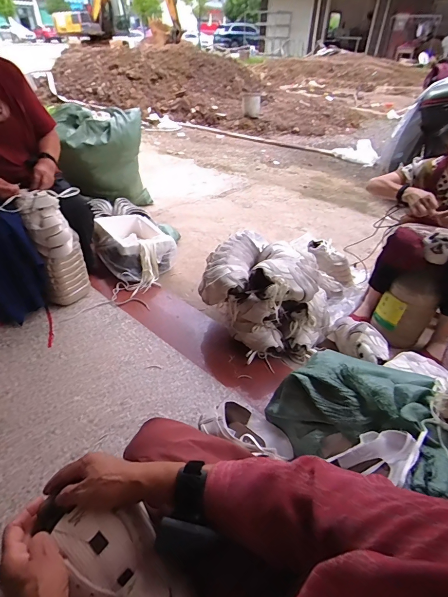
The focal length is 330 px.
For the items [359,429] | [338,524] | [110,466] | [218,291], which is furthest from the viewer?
[218,291]

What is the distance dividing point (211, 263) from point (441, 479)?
889 mm

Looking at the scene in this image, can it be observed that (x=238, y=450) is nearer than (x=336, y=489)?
No

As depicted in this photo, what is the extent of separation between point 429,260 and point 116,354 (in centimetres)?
121.3

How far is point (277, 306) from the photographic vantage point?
1.103m

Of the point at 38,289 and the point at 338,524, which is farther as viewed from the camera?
the point at 38,289

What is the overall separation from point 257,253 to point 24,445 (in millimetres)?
964

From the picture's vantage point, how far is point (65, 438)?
94.5 centimetres

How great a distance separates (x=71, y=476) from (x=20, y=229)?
3.233ft

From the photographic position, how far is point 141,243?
1.492 metres

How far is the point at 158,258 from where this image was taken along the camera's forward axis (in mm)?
1554

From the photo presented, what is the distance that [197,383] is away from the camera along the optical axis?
1.108 metres

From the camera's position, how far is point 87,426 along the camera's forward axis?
97.2 centimetres

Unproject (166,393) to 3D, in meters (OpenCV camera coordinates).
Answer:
(-0.187, 0.307, 1.067)

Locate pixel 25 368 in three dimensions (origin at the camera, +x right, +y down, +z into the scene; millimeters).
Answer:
(-673, 238, 1117)

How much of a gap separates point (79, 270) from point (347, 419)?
1108 millimetres

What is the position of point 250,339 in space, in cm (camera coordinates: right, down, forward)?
(9.5, 14.6, 118.1)

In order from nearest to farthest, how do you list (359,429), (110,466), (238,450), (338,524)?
(338,524) < (110,466) < (238,450) < (359,429)

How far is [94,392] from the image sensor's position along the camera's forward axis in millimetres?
1054

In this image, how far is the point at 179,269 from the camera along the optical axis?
5.596 feet

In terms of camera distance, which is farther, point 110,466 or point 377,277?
point 377,277

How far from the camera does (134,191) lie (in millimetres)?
2224

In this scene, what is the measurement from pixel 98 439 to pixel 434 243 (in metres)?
1.321
